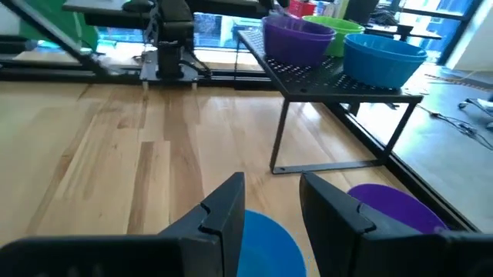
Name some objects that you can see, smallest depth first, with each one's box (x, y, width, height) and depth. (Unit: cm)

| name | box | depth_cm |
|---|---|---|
| blue plastic bowl | [237, 210, 69, 67] | 25.9 |
| purple plastic bowl | [347, 184, 101, 50] | 32.5 |
| blue plastic bowl | [344, 40, 83, 48] | 34.6 |
| black metal side table | [238, 31, 185, 143] | 35.3 |
| purple plastic bowl | [263, 16, 73, 50] | 36.7 |
| blue plastic bowl | [344, 34, 84, 27] | 41.3 |
| green plastic bowl | [303, 15, 61, 42] | 50.6 |

